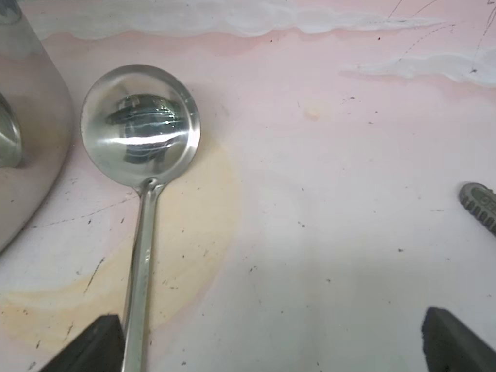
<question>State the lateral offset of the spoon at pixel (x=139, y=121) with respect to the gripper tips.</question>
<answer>Left by 7.9 centimeters</answer>
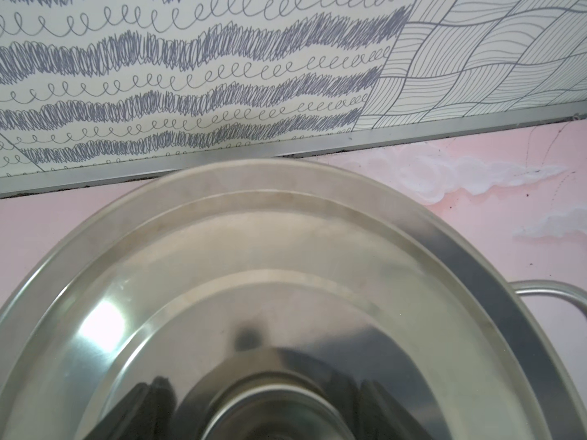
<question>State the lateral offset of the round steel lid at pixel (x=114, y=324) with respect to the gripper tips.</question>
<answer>Left by 6.6 centimeters</answer>
